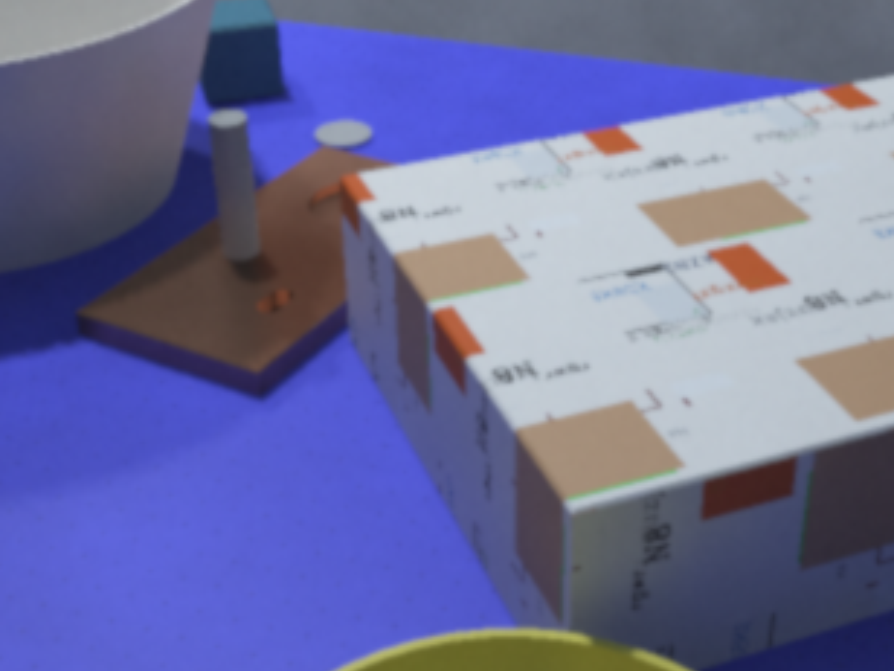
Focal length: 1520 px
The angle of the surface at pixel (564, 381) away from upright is 90°.
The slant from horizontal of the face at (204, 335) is 1°.
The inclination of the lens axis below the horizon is 33°.
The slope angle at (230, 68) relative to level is 90°.
